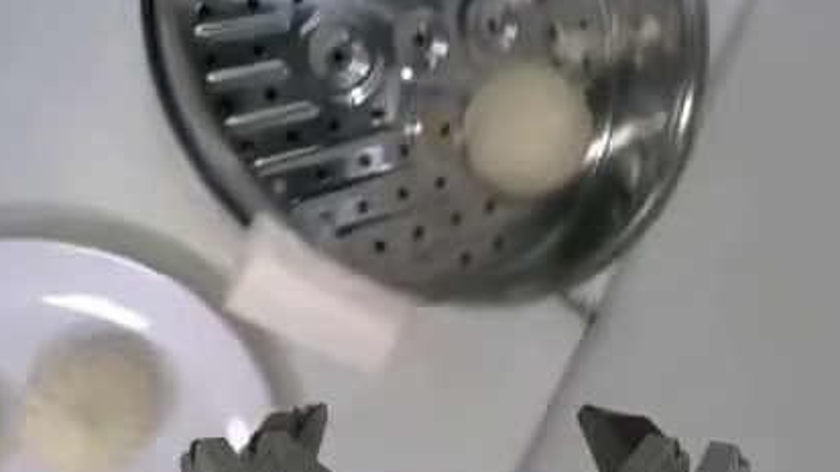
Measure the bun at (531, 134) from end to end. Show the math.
Physical size ~ 7.6 cm
Opposite edges: (482, 85), (574, 177)
Apparent size = sqrt((574 - 482)**2 + (177 - 85)**2) = 130 px
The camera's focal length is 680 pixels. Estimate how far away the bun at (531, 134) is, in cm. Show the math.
Distance = focal length * physical size / apparent size = 680 * 7.6 / 130 = 39.8 cm
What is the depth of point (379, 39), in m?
0.367
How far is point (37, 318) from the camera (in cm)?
41.0
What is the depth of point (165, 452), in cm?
44.2
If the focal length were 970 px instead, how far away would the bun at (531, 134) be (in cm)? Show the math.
Distance = focal length * physical size / apparent size = 970 * 7.6 / 130 = 56.7 cm
